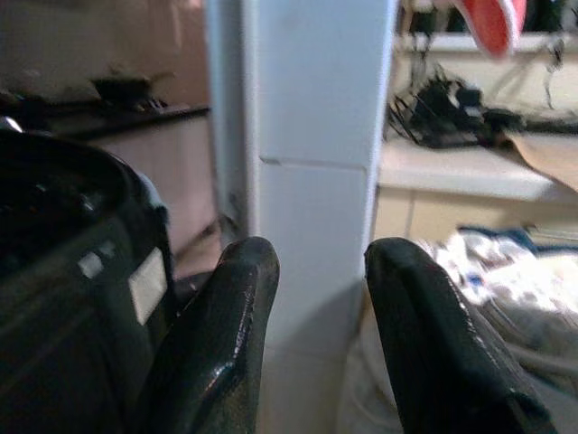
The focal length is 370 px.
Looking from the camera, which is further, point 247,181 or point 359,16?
point 247,181

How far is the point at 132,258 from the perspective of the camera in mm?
325

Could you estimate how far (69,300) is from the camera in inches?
9.84

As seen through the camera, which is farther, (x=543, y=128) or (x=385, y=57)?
(x=543, y=128)

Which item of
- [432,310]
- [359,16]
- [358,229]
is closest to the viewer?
[432,310]

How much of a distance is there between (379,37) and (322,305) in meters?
0.316

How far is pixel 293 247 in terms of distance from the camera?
0.451 metres

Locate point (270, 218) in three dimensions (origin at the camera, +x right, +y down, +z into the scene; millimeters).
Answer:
(-25, -1, 442)

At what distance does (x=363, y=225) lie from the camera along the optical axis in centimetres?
42.1

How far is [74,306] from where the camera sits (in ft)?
0.835

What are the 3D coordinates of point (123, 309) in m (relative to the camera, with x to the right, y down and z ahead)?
(-0.144, 0.077, 0.314)

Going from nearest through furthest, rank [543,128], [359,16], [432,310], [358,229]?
[432,310]
[359,16]
[358,229]
[543,128]

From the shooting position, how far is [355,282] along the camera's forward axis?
0.453 metres

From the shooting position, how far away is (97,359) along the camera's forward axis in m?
0.285

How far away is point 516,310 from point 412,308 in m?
0.313

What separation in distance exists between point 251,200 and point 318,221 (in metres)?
0.083

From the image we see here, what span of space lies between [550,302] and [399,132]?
503 mm

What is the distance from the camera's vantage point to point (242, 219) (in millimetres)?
448

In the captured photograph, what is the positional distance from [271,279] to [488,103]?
110.4 cm

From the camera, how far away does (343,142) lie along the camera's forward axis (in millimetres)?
386

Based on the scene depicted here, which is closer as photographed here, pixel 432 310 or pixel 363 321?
pixel 432 310

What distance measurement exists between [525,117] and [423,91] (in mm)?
270

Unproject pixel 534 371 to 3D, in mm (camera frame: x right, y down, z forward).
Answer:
(188, 117, 281)
